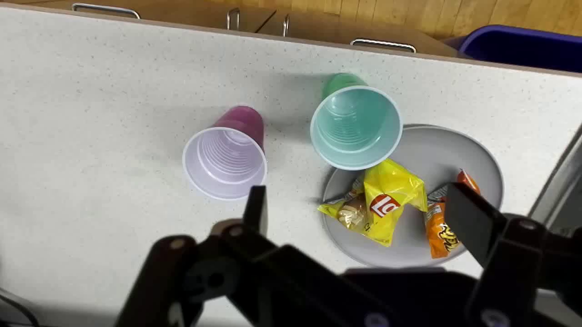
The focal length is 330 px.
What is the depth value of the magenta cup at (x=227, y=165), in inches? 16.7 in
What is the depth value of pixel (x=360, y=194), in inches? 18.5 in
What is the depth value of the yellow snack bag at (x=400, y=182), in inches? 16.6 in
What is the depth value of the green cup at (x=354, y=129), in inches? 16.2 in
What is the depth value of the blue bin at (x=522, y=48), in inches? 31.4 in
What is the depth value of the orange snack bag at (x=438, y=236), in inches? 18.3 in
